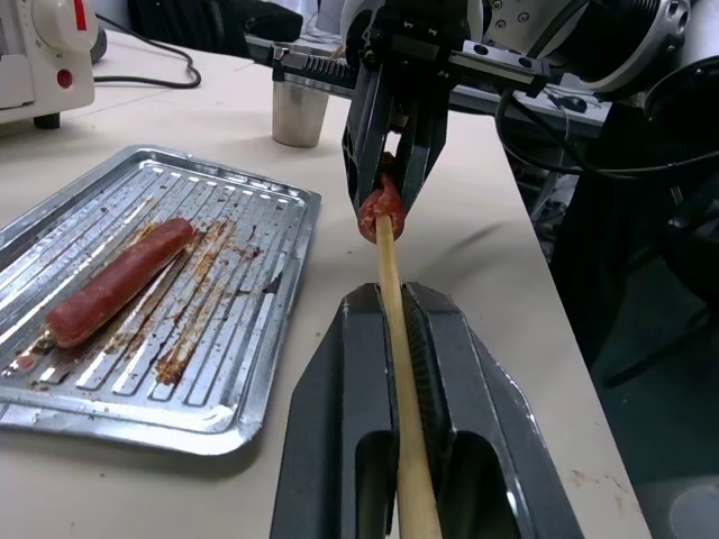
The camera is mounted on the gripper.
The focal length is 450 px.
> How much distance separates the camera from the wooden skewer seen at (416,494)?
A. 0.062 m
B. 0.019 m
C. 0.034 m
A. 0.062 m
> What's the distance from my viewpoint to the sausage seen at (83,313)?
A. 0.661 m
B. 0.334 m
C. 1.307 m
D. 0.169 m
D. 0.169 m
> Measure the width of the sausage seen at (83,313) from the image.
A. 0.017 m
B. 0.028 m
A. 0.017 m
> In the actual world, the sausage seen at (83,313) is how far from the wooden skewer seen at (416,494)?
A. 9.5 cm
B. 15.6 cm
B. 15.6 cm
